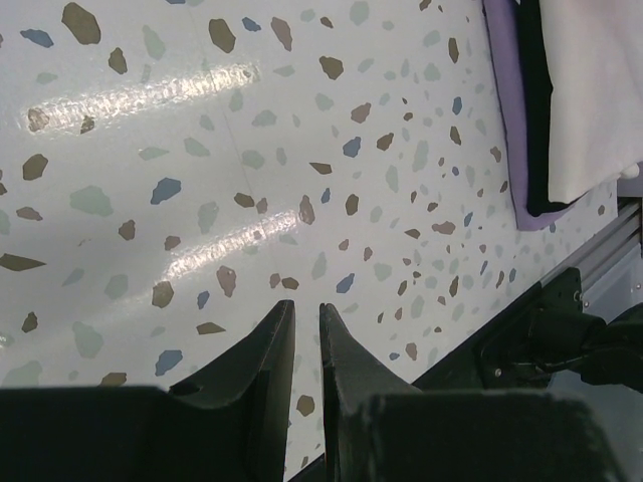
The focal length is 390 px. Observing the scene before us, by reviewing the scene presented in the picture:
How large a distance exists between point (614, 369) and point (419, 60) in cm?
31.9

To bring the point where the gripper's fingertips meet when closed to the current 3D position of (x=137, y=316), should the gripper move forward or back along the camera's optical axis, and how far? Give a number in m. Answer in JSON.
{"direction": "forward", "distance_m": 0.075}

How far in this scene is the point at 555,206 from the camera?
38.3cm

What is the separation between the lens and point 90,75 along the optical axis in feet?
0.642

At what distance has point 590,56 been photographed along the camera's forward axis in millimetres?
317

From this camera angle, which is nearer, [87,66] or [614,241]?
[87,66]

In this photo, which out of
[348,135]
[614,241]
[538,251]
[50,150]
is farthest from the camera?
[614,241]

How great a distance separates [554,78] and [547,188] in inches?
3.89

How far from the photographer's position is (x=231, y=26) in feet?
0.753

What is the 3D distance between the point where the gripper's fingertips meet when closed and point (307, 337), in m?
0.149

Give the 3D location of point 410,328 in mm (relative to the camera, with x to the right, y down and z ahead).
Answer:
(73, 75, 348)

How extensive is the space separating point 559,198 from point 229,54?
0.988 ft

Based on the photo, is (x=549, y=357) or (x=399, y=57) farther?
(x=549, y=357)

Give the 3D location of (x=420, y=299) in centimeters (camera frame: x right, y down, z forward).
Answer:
(8.3, 5.0, 35.1)

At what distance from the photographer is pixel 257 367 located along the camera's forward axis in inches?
3.32

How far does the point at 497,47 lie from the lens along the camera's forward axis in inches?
13.72

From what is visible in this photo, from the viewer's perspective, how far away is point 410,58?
12.09 inches

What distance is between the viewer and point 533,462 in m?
0.030

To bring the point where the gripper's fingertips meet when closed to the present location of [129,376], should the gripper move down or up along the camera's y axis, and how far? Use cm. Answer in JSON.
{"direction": "down", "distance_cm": 5.2}

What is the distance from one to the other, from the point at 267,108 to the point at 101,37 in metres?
0.094

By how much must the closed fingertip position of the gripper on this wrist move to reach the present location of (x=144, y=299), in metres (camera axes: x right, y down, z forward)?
(-0.098, 0.008, 0.076)

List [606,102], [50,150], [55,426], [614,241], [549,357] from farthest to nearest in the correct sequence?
[614,241] > [549,357] > [606,102] > [50,150] > [55,426]

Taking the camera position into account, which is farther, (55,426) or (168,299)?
(168,299)

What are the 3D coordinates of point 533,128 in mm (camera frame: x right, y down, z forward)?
(190, -107, 357)

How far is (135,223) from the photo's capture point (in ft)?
0.710

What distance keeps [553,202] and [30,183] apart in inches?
16.21
